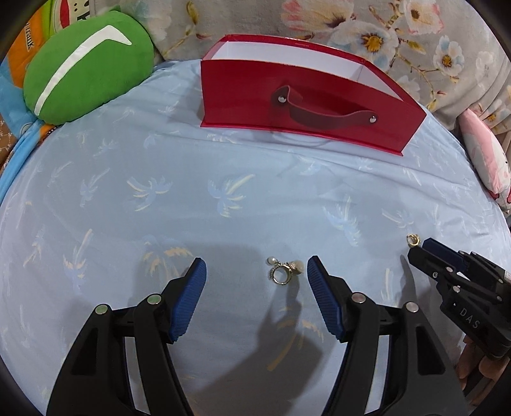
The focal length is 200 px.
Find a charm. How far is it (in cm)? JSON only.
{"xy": [295, 268], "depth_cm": 13.5}
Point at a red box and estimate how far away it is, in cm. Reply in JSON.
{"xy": [263, 83], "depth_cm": 18.8}
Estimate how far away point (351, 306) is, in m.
0.070
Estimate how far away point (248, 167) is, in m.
0.191
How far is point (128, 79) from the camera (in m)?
0.309
